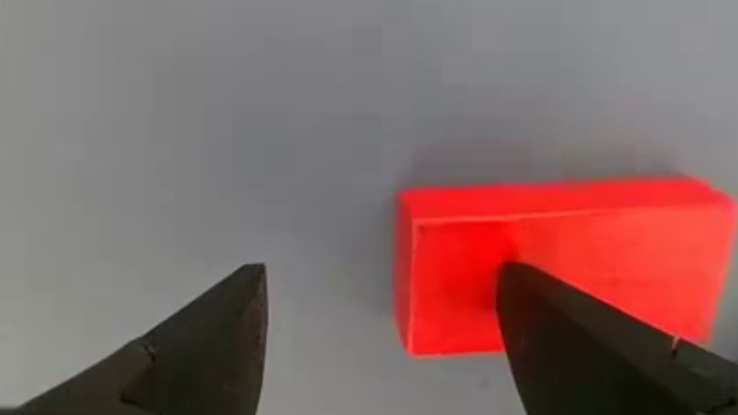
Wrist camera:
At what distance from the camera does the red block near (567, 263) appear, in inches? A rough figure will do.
Roughly 4 in from the viewpoint.
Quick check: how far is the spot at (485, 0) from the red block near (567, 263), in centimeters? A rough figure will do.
It comes to 5 cm.
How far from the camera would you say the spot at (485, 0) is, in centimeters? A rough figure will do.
Roughly 10 cm from the viewpoint.
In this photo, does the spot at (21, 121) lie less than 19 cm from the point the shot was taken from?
Yes.
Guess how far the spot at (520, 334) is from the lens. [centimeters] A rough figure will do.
It's 10 cm away.
